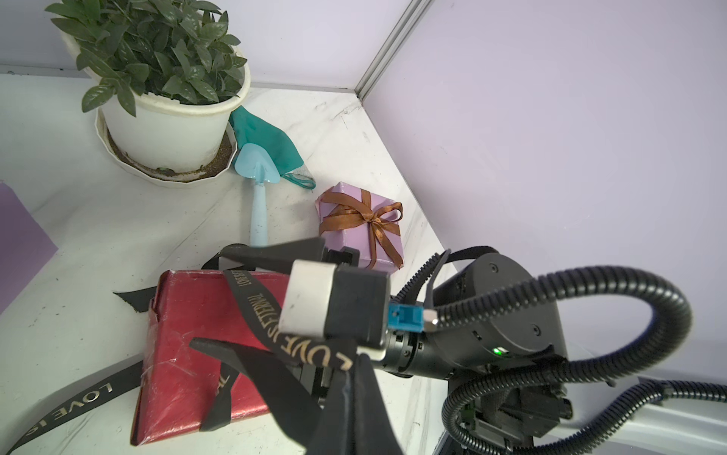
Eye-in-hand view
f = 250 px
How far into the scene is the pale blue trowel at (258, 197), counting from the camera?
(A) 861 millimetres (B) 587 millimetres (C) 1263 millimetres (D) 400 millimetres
(D)
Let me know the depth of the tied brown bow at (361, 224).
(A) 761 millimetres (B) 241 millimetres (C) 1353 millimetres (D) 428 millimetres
(D)
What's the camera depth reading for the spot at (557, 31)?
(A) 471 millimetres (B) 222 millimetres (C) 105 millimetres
(A)
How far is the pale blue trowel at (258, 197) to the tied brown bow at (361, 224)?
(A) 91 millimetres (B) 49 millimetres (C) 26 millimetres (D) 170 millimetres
(D)
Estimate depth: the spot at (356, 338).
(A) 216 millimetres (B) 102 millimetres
(B)
